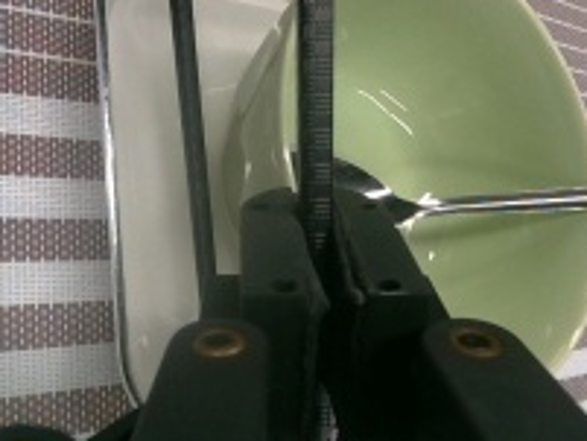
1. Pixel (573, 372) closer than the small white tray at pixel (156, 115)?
No
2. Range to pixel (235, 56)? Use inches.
8.1 in
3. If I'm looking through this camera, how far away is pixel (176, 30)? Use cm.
17.0 cm
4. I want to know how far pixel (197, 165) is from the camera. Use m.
0.167 m
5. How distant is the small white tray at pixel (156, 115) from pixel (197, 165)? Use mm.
29 mm
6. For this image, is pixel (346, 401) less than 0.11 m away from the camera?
Yes
